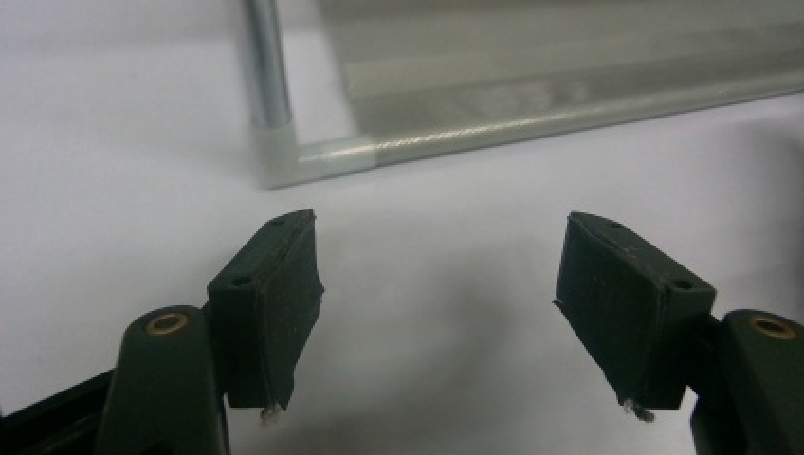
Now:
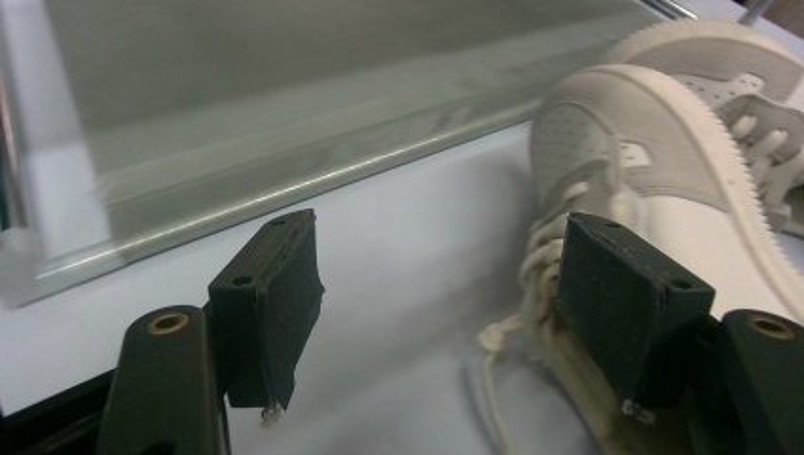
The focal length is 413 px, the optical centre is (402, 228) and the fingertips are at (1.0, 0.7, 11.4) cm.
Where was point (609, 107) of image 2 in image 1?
out of view
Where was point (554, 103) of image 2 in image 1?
out of view
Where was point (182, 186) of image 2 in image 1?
[428, 94]
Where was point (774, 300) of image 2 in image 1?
out of view
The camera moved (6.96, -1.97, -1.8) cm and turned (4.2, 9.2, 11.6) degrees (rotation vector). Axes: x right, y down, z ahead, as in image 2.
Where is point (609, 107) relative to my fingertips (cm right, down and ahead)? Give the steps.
Match in image 1: out of view, so can't triangulate
Estimated depth ~ 15.2 cm
Right of the camera = (x - centre x) * depth / focal length = (609 - 402) * 15.2 / 413 = 7.6 cm
Down from the camera = (y - centre y) * depth / focal length = (107 - 228) * 15.2 / 413 = -4.5 cm
Offset = (right, down, depth) - fingertips = (7.6, -4.5, 15.2) - (1.0, 0.7, 11.4) = (6.6, -5.2, 3.8) cm
Would the fingertips close on that exact spot? no
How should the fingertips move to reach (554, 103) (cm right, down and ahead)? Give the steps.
Match in image 1: out of view, so can't triangulate
Estimated depth ~ 17.0 cm
Right of the camera = (x - centre x) * depth / focal length = (554 - 402) * 17.0 / 413 = 6.3 cm
Down from the camera = (y - centre y) * depth / focal length = (103 - 228) * 17.0 / 413 = -5.1 cm
Offset = (right, down, depth) - fingertips = (6.3, -5.1, 17.0) - (1.0, 0.7, 11.4) = (5.3, -5.8, 5.6) cm
Would the fingertips close on that exact spot? no
